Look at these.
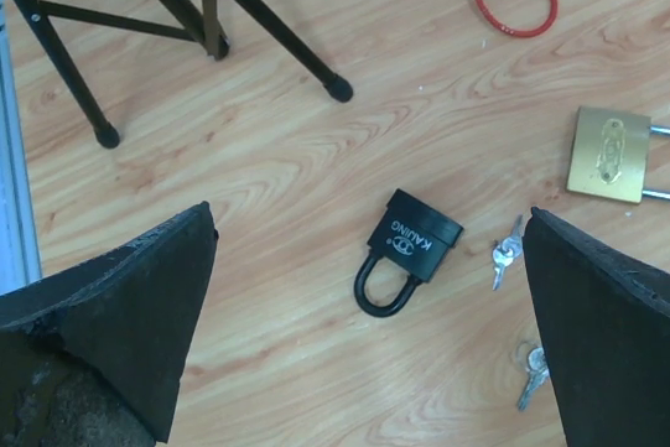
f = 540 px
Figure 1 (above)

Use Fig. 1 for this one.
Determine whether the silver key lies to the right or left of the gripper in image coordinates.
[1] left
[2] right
[2]
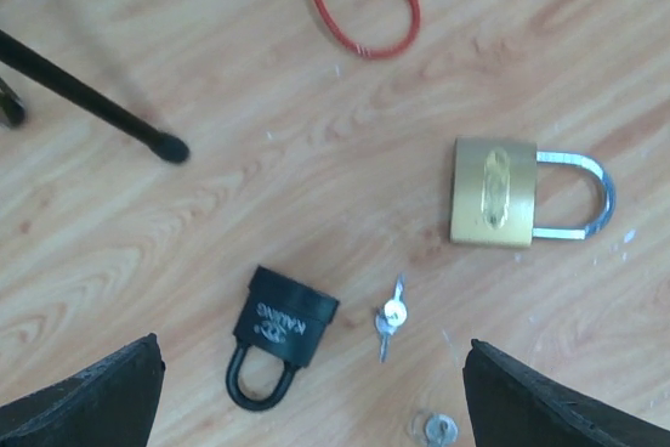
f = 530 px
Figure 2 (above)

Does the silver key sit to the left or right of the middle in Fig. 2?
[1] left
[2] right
[2]
